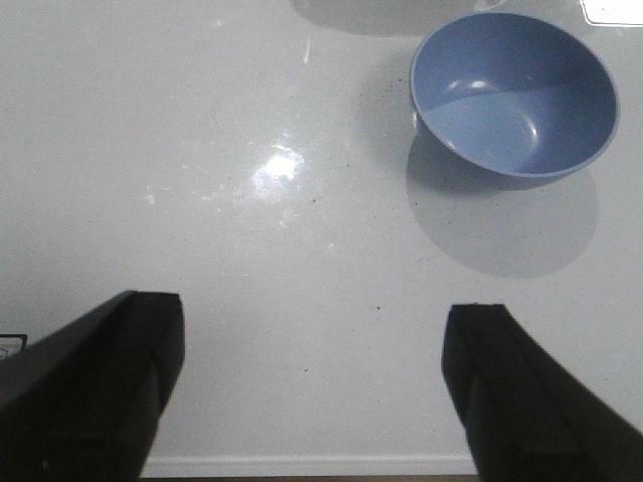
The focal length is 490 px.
Input: Point column 72, row 303 is how far from the camera in centimeters?
Output: 30.8 cm
Input: Point column 35, row 188 is how far from the camera in centimeters?
Output: 34.2 cm
Input: Point column 94, row 449 is how far from the camera in centimeters?
Output: 7.1 cm
